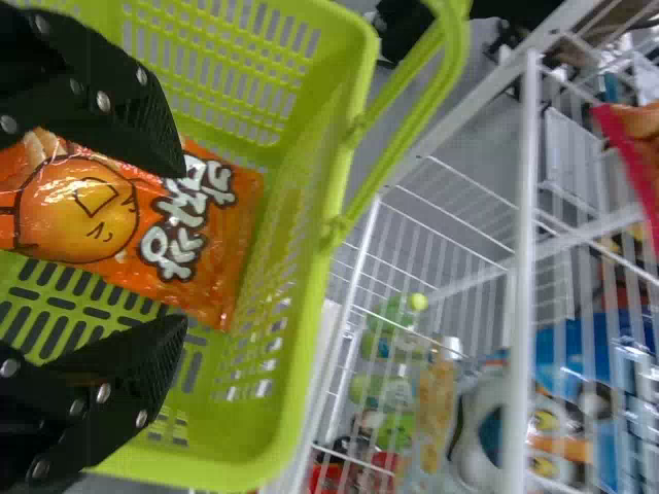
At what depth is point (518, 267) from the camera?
24.9 centimetres

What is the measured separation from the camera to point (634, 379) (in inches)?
13.70

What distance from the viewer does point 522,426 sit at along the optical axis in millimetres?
198

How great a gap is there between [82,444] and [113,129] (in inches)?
3.62

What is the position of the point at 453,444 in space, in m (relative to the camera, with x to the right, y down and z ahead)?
(0.119, 0.200, 0.402)

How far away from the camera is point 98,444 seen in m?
0.118

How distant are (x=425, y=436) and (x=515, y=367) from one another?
262 mm

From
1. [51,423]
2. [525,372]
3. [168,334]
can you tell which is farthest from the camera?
[525,372]

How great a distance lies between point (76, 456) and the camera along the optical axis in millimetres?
111

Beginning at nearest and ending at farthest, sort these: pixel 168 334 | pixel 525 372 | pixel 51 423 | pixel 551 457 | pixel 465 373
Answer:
pixel 51 423, pixel 168 334, pixel 525 372, pixel 551 457, pixel 465 373

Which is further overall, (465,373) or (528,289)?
(465,373)

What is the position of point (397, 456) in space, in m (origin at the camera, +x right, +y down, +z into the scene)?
(0.073, 0.242, 0.458)

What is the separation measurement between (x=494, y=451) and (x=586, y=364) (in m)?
0.118

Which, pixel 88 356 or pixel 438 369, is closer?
pixel 88 356

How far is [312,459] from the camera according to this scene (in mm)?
586

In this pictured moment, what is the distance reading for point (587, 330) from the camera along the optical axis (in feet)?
1.323

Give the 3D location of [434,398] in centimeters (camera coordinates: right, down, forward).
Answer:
(11.3, 17.6, 45.9)

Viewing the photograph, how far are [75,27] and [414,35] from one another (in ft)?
6.412

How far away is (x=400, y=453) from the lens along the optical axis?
456 mm

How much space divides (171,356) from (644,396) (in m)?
0.374

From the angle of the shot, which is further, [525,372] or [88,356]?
[525,372]

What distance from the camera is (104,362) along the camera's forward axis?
13.0 centimetres

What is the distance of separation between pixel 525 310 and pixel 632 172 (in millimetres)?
209
